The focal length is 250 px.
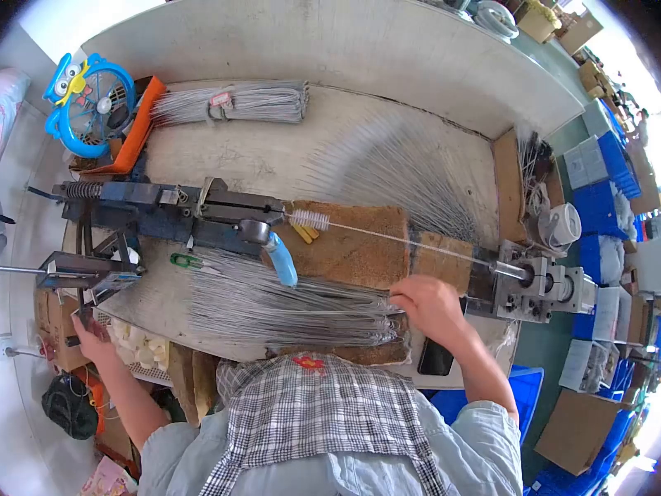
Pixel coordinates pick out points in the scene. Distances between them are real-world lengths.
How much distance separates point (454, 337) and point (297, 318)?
0.821 ft

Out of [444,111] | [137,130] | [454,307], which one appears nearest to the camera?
[454,307]

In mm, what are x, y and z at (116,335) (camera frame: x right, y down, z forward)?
(-669, 262, 545)

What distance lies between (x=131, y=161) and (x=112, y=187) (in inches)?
6.80

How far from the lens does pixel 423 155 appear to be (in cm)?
48.6

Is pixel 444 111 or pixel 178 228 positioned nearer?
pixel 178 228

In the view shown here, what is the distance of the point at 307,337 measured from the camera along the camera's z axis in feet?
1.351

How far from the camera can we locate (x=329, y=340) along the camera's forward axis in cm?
41.2

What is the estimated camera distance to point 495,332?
47.0 cm

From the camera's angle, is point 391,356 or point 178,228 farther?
point 391,356

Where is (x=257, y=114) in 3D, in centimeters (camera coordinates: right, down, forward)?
(-14.3, -27.5, 44.9)

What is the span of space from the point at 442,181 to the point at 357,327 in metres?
0.345

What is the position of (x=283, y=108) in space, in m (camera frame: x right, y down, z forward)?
(-0.087, -0.271, 0.429)

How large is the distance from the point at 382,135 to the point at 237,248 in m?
0.344

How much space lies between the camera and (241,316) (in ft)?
1.338

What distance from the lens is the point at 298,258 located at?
1.302 feet

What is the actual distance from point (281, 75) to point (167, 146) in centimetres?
30.4

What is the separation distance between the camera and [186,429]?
224 millimetres

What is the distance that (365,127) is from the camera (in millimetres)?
447

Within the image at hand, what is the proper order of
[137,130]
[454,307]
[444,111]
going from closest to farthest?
[454,307], [137,130], [444,111]

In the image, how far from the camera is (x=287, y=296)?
0.406 meters

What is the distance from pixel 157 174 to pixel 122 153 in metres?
0.099

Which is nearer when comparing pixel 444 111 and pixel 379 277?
pixel 379 277
